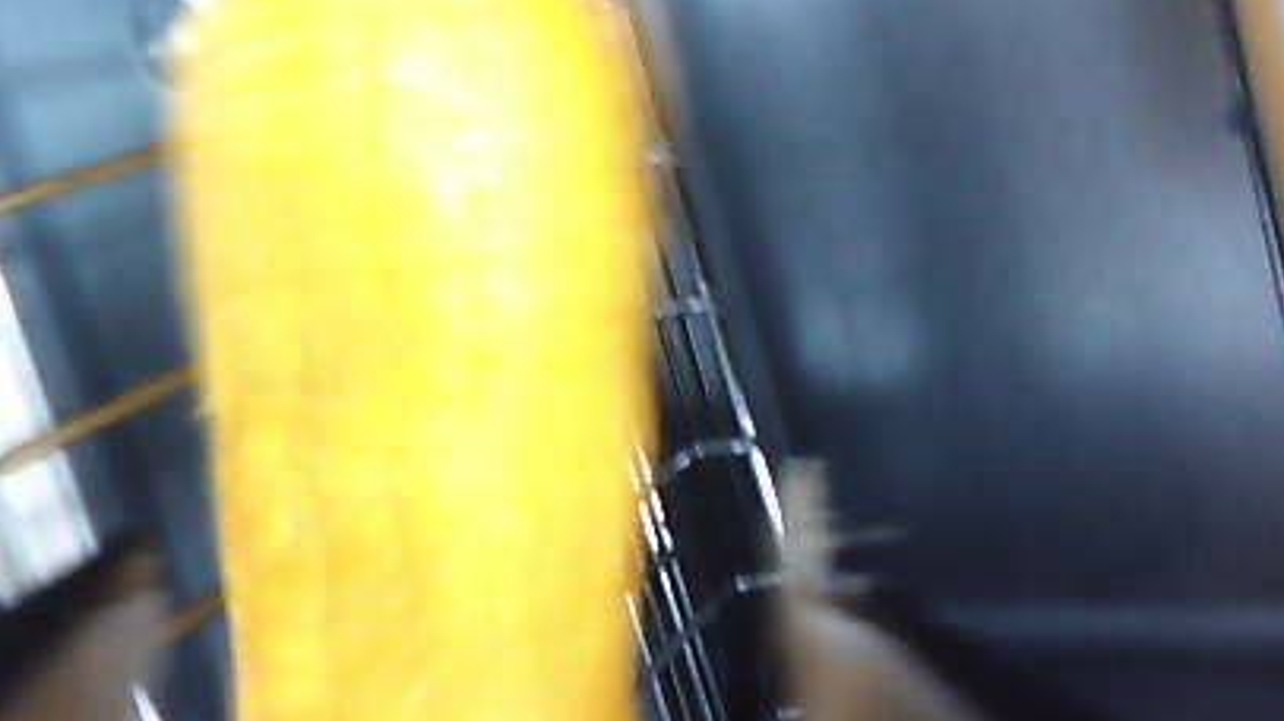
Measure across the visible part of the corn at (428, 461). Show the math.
Real span ≈ 4.4 cm
Edge pixels: (212, 482), (653, 440)
Span in pixels = √((653 − 212)² + (482 − 440)²) = 443 px
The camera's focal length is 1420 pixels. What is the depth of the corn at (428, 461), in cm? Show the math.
Distance = focal length × real span / span in pixels = 1420 × 4.4 / 443 = 14.1 cm
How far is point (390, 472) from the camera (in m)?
0.130
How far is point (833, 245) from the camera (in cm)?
28.8
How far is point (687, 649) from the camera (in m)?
0.283
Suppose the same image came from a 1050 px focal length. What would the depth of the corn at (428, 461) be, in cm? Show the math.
Distance = focal length × real span / span in pixels = 1050 × 4.4 / 443 = 10.4 cm
